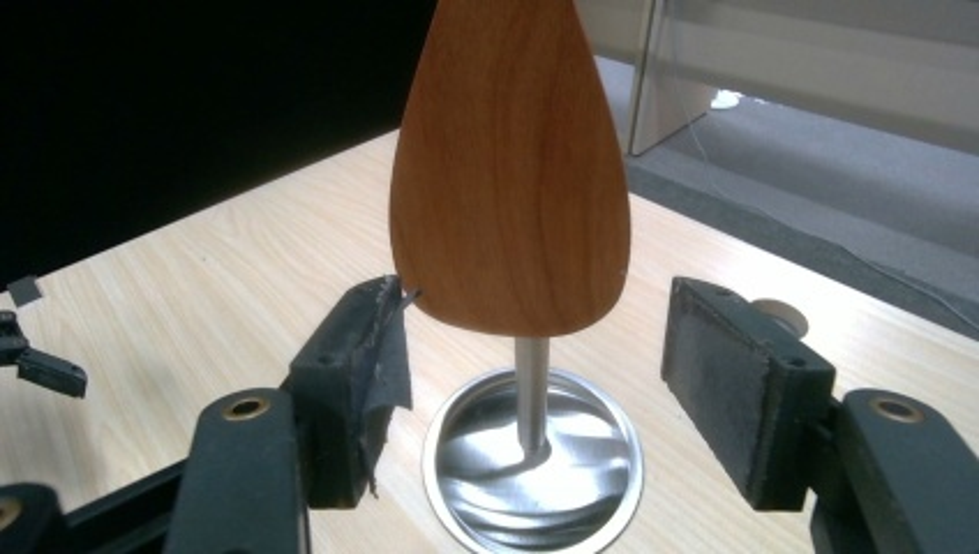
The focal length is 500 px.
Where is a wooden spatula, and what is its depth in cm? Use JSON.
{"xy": [511, 199], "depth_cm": 14.4}
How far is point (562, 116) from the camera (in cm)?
12.8
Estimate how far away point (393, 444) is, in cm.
35.2
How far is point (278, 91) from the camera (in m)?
1.132
